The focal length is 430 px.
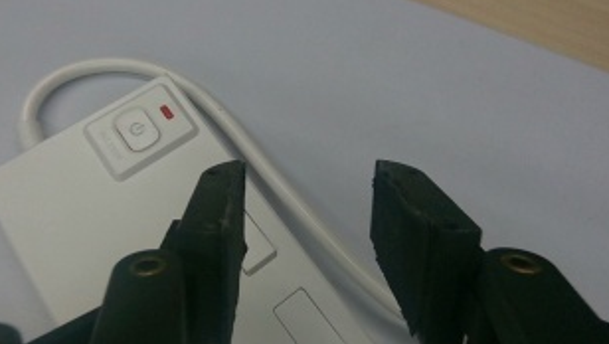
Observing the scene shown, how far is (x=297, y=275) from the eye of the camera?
0.16 meters

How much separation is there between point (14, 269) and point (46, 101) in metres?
0.08

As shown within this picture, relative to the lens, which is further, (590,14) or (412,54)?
(590,14)

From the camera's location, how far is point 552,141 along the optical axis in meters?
0.23

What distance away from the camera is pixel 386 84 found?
0.736ft

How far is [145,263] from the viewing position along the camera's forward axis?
70 millimetres

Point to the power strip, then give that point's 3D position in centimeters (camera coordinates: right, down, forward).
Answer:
(82,220), at (-8.3, 1.8, 15.3)

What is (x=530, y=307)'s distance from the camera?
6.4 cm

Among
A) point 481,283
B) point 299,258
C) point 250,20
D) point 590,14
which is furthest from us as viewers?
point 590,14

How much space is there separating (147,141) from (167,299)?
0.12m

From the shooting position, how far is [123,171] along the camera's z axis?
0.526ft

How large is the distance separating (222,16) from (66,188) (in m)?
0.12

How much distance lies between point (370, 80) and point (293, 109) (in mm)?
45

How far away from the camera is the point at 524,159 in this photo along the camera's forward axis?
0.22m

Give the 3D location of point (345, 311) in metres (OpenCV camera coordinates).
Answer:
(0.014, 0.050, 0.157)

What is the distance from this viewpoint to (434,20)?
24.4cm

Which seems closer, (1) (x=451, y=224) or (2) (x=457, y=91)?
(1) (x=451, y=224)

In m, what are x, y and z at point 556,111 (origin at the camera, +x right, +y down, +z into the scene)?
(0.132, -0.032, 0.235)
